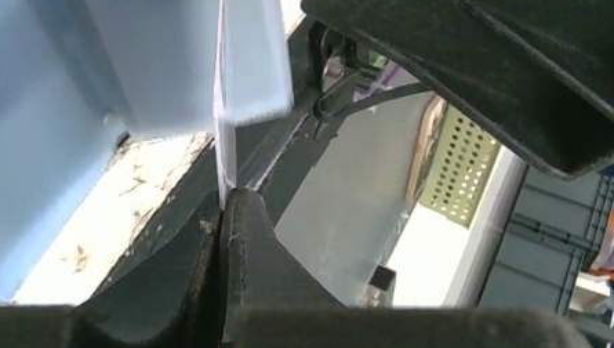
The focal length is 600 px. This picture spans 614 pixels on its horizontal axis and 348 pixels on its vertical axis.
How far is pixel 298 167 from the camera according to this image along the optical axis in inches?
15.64

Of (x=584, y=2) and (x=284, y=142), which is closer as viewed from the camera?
(x=584, y=2)

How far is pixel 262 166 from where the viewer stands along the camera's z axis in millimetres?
344

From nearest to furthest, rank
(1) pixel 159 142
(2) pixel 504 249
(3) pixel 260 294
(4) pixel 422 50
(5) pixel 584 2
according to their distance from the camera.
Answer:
(3) pixel 260 294
(5) pixel 584 2
(4) pixel 422 50
(1) pixel 159 142
(2) pixel 504 249

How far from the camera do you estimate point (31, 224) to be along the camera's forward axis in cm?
17.9

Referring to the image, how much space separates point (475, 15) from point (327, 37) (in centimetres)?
22.7

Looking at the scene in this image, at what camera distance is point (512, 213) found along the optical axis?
2.54 m

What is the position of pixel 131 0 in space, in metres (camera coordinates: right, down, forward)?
(-0.048, -0.047, 0.156)

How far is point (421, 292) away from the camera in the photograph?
7.912 ft

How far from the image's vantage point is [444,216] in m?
0.94

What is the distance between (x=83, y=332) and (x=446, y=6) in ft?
0.37

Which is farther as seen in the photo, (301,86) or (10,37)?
(301,86)

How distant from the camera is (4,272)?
17.6 cm

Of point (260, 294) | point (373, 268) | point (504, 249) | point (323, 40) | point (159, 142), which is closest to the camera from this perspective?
point (260, 294)

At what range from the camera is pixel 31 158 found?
169 millimetres

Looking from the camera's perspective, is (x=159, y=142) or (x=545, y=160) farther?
(x=159, y=142)

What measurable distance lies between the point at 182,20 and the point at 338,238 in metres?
0.43

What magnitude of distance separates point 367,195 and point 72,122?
0.46m

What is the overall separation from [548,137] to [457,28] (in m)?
0.04

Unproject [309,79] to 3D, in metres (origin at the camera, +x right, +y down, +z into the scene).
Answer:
(0.001, -0.058, 0.363)

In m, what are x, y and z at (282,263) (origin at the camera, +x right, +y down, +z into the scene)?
(-0.004, 0.014, 0.098)

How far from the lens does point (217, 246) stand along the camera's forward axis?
10.7cm

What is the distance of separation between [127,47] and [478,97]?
0.10 meters
